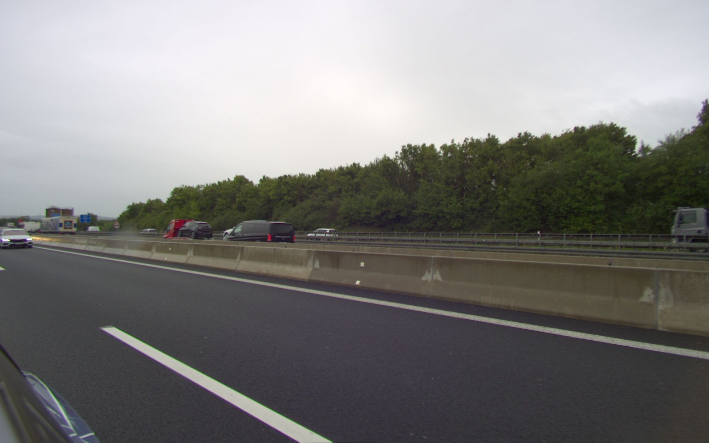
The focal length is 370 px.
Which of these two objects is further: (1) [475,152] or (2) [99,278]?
(1) [475,152]

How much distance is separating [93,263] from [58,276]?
5.12 m

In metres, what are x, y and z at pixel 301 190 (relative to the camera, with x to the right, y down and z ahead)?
(-9.61, -5.94, 74.93)

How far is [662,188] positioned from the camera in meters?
33.2

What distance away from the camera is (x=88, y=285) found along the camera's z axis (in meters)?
9.59

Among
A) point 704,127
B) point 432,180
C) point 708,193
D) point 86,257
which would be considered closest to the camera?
point 86,257

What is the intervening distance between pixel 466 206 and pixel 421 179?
12674 millimetres

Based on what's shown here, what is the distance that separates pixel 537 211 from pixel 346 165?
3968cm

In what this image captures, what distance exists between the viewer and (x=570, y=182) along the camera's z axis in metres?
40.7

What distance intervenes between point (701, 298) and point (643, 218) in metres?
37.4

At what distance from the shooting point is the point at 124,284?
968cm

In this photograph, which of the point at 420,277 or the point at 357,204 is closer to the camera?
the point at 420,277

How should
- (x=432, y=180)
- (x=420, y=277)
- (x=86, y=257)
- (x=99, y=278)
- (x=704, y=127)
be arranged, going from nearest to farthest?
(x=420, y=277), (x=99, y=278), (x=86, y=257), (x=704, y=127), (x=432, y=180)

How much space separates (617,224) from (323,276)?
36.6m

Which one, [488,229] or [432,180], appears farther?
[432,180]

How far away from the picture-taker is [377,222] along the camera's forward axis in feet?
175

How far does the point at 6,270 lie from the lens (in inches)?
541

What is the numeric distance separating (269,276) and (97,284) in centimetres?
444

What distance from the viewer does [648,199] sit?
3486 cm

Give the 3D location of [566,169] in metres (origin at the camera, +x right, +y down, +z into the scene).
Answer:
(22.47, -5.09, 38.04)

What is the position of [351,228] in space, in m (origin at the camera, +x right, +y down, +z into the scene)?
(0.41, 1.29, 58.55)

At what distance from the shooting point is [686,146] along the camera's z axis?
31370mm

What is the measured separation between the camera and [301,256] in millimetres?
10059
